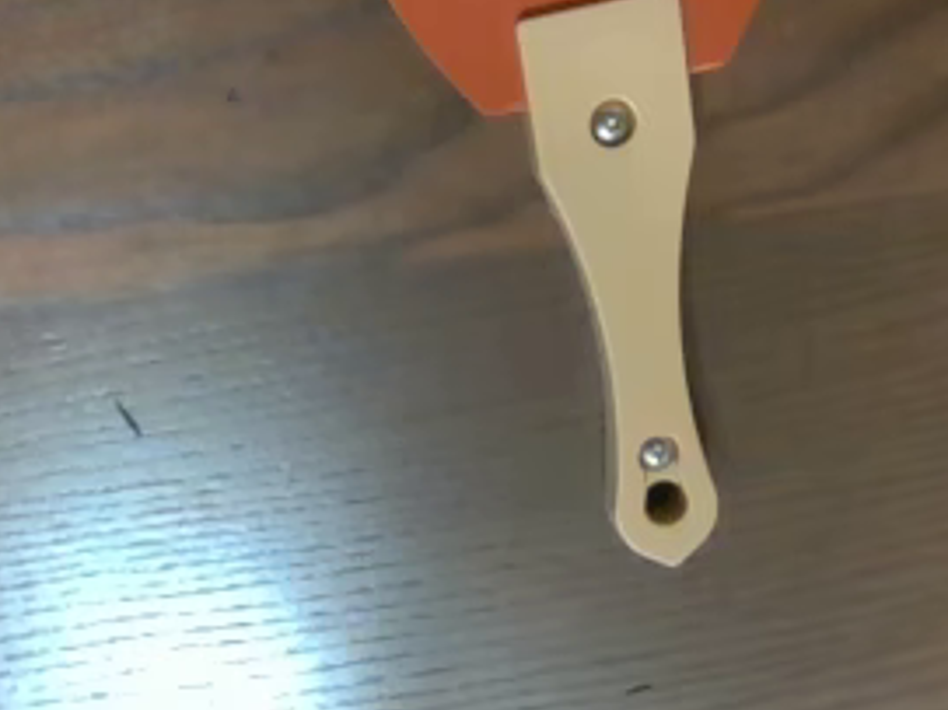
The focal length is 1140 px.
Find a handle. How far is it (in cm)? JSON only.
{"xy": [599, 50], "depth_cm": 23.2}
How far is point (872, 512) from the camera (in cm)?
28.7
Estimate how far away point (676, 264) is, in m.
0.249
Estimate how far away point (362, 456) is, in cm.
28.0
